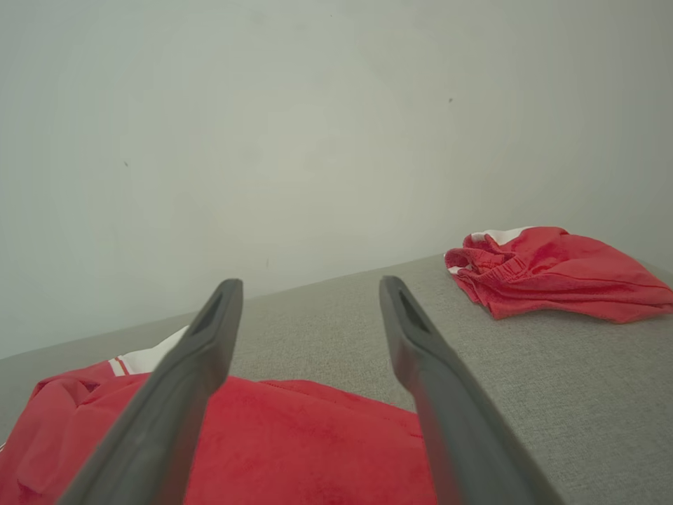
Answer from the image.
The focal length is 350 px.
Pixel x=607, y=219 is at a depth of twenty-six inches.
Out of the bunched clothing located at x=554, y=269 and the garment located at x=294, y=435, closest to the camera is the garment.
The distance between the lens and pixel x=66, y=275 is twenty-six inches.
